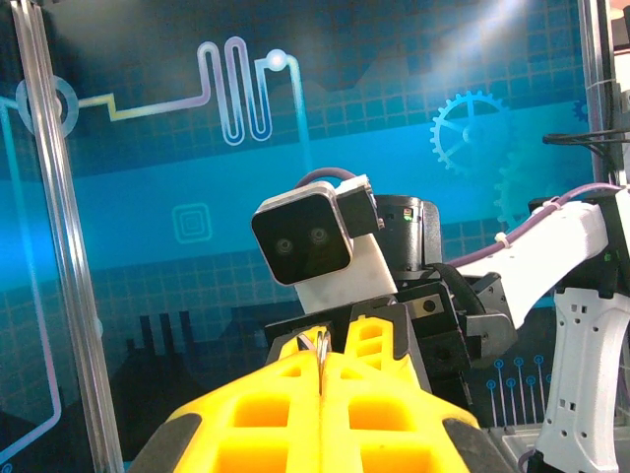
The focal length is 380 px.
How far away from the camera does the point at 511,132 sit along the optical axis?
691mm

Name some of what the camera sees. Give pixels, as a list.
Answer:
- thin metal keyring [320,348]

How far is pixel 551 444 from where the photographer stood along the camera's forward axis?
40.6 centimetres

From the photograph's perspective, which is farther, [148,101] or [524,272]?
[148,101]

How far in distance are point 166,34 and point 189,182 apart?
0.931 feet

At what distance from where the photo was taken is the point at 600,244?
14.94 inches

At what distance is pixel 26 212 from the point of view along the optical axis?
27.40 inches

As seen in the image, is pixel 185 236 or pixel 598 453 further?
pixel 185 236

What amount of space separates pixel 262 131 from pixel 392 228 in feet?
1.76

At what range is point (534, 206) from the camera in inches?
17.29

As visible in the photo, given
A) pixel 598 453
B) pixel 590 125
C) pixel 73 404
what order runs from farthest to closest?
pixel 73 404 → pixel 590 125 → pixel 598 453

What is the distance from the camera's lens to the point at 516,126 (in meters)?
0.69

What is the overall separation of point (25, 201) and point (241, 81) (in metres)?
0.46

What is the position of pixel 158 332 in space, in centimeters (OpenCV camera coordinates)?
(-32.0, 19.8, 78.4)

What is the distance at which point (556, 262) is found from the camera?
349 mm

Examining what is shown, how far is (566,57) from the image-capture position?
67.3 cm

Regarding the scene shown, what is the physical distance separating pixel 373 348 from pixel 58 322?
800mm

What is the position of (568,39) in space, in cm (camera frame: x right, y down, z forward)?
(44.8, -34.6, 67.0)
